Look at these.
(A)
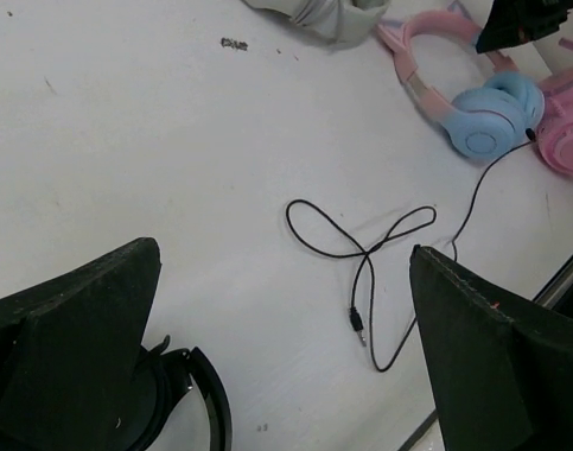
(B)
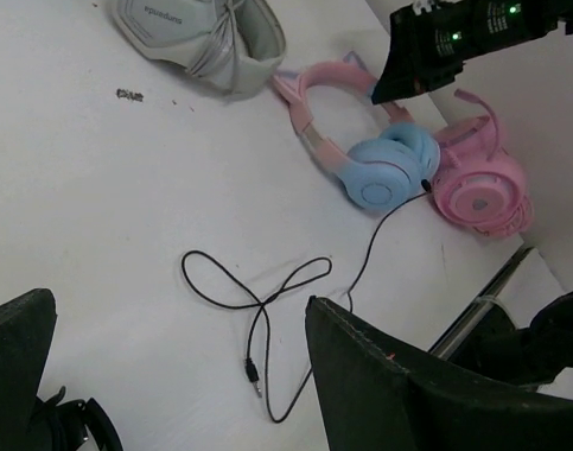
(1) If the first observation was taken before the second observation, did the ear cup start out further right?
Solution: Yes.
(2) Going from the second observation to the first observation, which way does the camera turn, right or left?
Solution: Left.
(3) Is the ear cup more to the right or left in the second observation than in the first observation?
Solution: Left.
